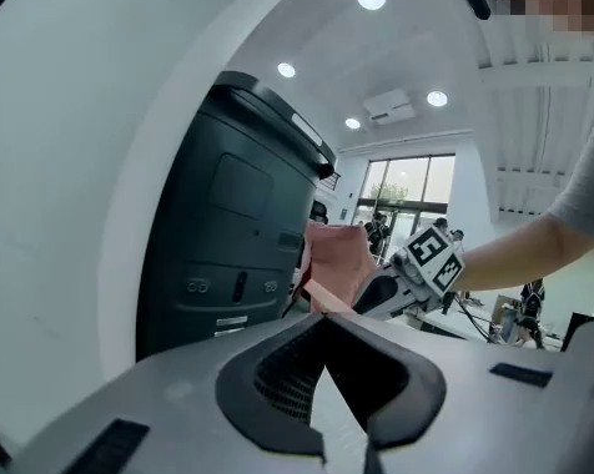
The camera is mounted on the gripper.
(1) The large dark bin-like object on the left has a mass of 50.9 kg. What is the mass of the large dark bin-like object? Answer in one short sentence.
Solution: Its mass is 50.9 kg.
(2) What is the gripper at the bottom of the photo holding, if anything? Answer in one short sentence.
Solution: The gripper doesn't appear to be holding anything.
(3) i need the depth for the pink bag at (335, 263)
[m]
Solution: 1.11
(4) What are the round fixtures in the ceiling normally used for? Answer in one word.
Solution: Lighting
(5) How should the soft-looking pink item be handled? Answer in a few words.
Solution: Grip it gently, without tearing it.
